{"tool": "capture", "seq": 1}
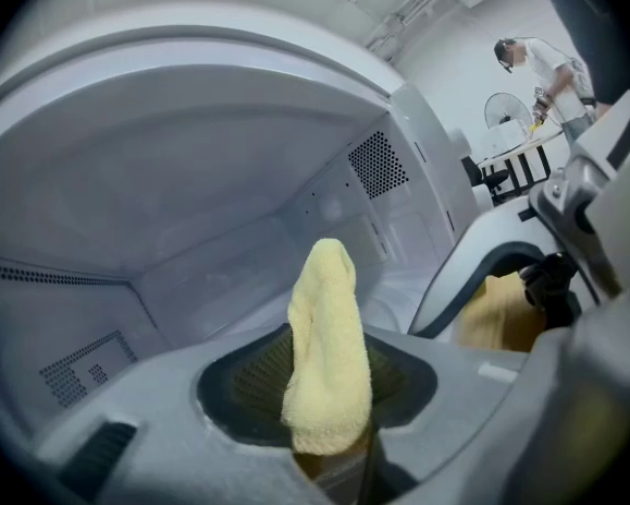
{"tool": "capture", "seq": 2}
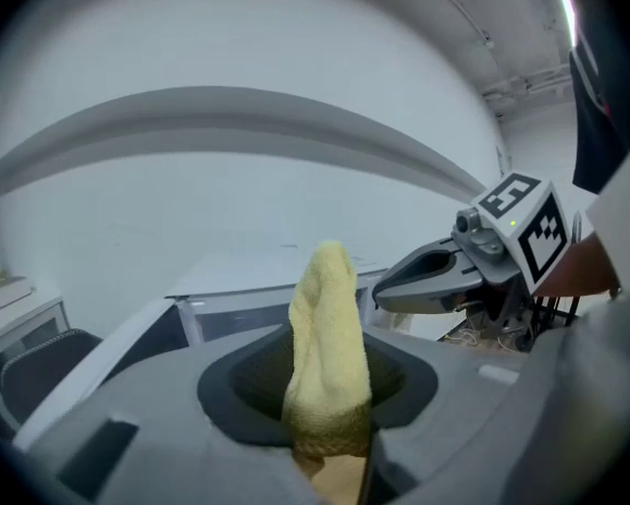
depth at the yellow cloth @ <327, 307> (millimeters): 86
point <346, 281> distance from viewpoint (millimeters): 94
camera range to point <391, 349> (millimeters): 67
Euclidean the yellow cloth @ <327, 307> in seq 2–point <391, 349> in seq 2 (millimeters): 38
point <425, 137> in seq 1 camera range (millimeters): 127
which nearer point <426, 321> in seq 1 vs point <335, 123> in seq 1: point <426, 321> in seq 1
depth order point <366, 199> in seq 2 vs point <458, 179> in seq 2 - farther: point <458, 179> in seq 2
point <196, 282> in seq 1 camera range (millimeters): 228
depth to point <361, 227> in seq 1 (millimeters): 197
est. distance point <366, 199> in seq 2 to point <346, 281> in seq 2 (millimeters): 725
